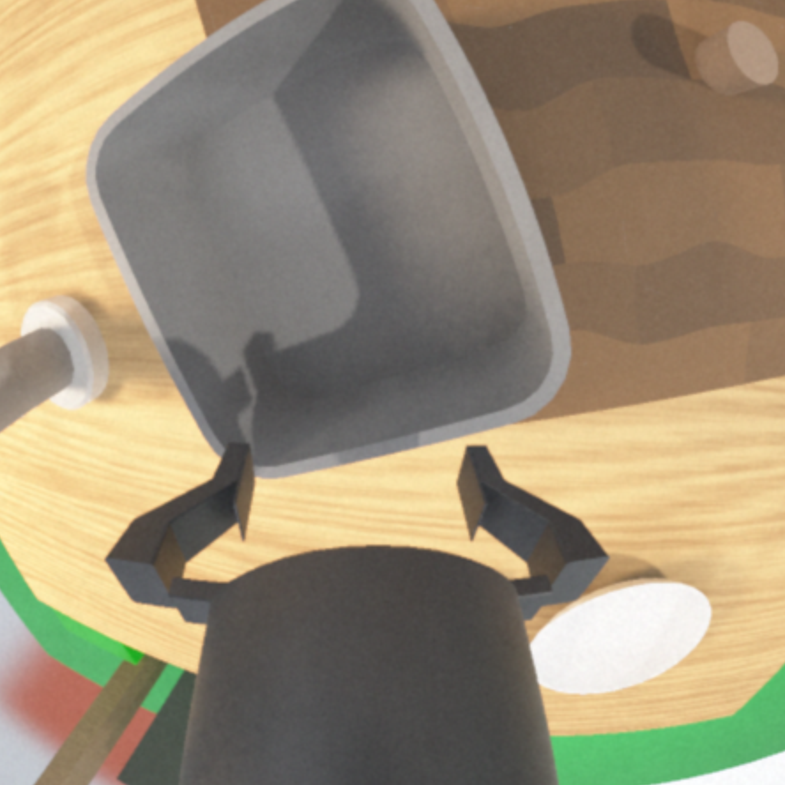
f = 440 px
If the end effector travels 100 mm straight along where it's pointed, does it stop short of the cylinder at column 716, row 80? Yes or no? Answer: No
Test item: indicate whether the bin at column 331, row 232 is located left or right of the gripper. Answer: Left
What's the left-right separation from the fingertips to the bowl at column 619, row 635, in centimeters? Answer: Right: 23.1 cm
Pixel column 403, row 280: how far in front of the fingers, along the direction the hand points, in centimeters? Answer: 10.6 cm
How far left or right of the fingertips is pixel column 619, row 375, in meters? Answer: Right: 0.146 m
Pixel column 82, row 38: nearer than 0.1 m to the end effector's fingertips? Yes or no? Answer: No
